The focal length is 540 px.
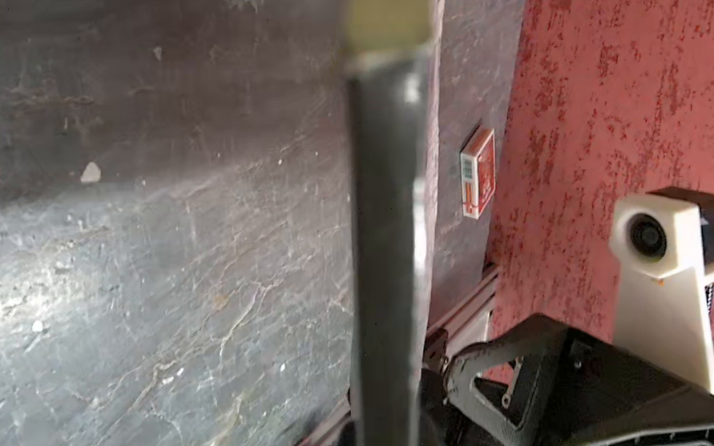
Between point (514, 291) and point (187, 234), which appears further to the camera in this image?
point (514, 291)

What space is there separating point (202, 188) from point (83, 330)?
0.083 meters

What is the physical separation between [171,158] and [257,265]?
0.334 feet

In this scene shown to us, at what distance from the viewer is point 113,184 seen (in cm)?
25.4

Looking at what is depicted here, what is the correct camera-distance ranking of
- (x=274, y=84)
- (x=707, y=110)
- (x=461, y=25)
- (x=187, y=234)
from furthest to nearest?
1. (x=707, y=110)
2. (x=461, y=25)
3. (x=274, y=84)
4. (x=187, y=234)

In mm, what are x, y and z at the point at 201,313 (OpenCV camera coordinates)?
(-88, 46, 326)

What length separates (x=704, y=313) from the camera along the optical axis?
245 millimetres

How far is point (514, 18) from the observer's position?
65.5 cm

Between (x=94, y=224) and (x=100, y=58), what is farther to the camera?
(x=94, y=224)

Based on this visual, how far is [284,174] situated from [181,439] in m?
0.157

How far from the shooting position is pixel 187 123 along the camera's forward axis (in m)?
0.279

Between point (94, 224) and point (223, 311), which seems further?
point (223, 311)

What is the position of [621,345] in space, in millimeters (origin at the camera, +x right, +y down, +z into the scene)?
(136, 57, 282)

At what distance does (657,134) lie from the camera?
0.698 metres

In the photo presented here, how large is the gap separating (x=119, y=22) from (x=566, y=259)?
28.18 inches

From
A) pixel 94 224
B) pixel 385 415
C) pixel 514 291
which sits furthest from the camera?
pixel 514 291

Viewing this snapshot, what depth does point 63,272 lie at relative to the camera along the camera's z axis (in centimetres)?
24.7

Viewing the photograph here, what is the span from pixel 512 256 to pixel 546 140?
178mm

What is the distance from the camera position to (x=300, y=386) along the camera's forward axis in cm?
44.1

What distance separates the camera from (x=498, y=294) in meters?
0.873

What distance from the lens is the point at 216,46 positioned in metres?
0.280

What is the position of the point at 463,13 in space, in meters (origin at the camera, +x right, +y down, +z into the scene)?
(0.109, -0.201, 0.526)

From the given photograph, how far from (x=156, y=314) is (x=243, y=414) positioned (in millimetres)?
119
